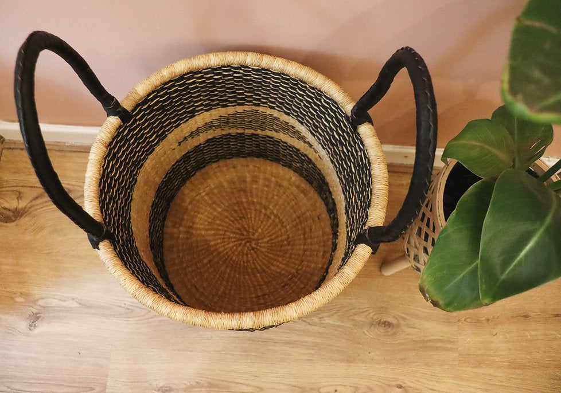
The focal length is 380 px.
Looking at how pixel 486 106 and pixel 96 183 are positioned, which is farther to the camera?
pixel 486 106

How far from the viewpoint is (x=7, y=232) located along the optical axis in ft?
3.36

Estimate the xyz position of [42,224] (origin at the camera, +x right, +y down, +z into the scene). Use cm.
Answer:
(-65, 8, 103)

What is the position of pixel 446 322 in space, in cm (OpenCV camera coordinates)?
(44, 33, 99)

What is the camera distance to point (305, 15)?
2.29 feet

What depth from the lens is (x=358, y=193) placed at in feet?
2.53

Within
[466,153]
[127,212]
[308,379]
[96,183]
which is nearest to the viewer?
[466,153]

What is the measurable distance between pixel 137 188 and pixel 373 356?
0.71 m

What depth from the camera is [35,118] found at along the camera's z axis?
466 millimetres

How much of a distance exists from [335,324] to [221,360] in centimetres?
31

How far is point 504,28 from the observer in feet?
2.27

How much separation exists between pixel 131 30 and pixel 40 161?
0.39m

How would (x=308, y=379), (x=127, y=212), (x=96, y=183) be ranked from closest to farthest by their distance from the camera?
1. (x=96, y=183)
2. (x=127, y=212)
3. (x=308, y=379)

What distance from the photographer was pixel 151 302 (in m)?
0.62

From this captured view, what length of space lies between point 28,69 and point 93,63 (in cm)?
41

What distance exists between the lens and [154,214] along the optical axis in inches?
35.4

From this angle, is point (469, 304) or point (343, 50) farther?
point (343, 50)

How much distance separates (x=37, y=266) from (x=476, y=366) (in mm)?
1177

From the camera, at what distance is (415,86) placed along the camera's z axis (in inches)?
19.5

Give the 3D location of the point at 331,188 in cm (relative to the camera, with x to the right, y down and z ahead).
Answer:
(12, -2, 90)

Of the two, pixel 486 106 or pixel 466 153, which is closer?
pixel 466 153

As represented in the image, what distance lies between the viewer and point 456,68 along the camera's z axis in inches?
31.3

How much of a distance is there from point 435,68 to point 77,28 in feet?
2.41
